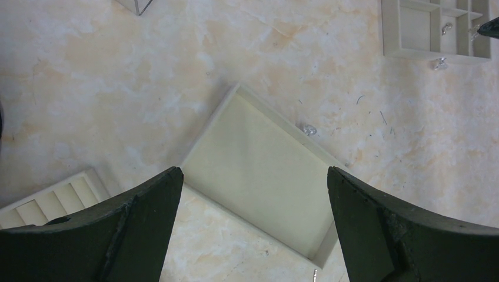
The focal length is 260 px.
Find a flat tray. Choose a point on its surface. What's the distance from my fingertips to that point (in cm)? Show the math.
Where the fingertips would meet: pixel (253, 174), depth ≈ 14.9 cm
Flat tray: pixel (258, 158), depth ≈ 32.3 cm
Forward = object depth − fingertip depth = 32.3 − 14.9 = 17.4 cm
Right of the fingertips ≈ 0.6 cm
Down from the fingertips ≈ 0.3 cm
Distance = √(forward² + right² + down²) = √(17.4² + 0.6² + 0.3²) = 17.4 cm
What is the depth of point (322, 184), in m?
0.355
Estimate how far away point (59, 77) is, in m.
0.251
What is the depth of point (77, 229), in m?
0.062
